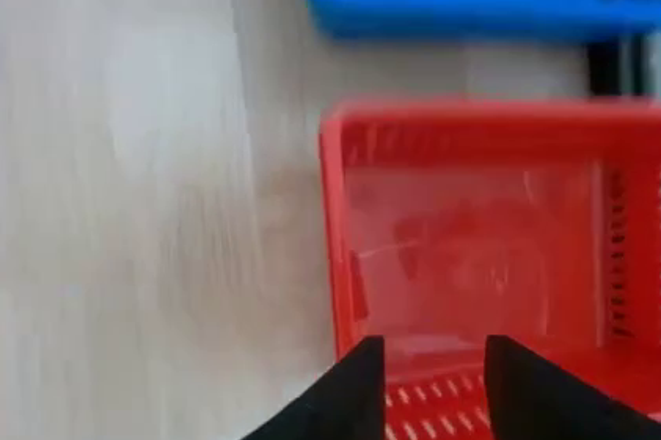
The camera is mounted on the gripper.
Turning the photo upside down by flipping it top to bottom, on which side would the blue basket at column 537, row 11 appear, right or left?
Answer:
right
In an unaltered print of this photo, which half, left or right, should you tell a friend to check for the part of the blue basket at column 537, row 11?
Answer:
right
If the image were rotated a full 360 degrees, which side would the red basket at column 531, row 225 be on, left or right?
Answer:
right
